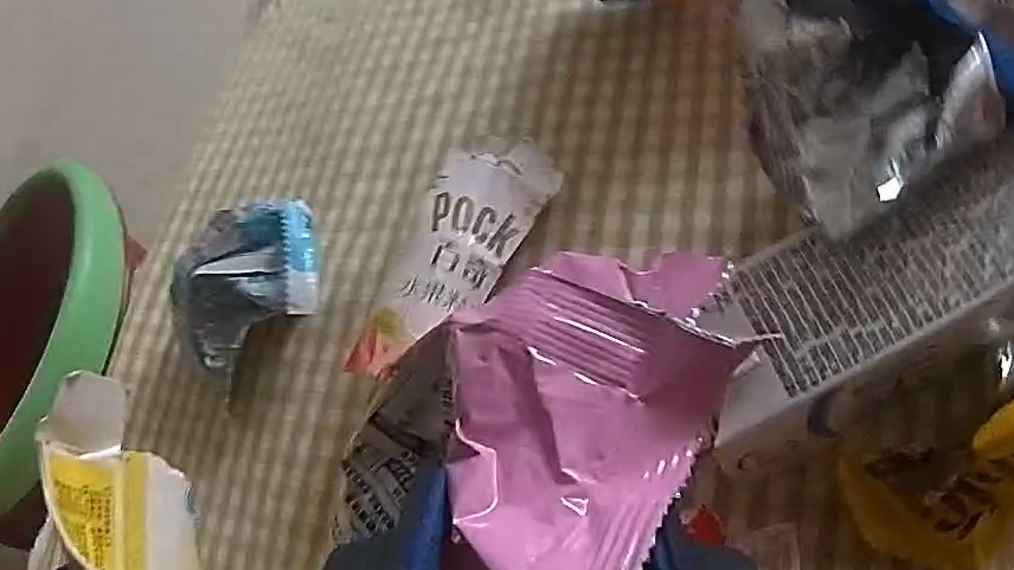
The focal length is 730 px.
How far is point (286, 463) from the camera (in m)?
0.26
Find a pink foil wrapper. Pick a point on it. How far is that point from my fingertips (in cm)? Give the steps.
Where the fingertips would meet: pixel (540, 512), depth ~ 12.9 cm
Pink foil wrapper: pixel (590, 402), depth ~ 11.9 cm
Ahead = object depth - fingertip depth = 11.9 - 12.9 = -1.0 cm
Right of the fingertips ~ 0.8 cm
Down from the fingertips ~ -2.2 cm
Straight-line distance = sqrt(ahead**2 + right**2 + down**2) = sqrt((-1.0)**2 + 0.8**2 + (-2.2)**2) = 2.5 cm
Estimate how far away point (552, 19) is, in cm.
29.5
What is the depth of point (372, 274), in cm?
27.5
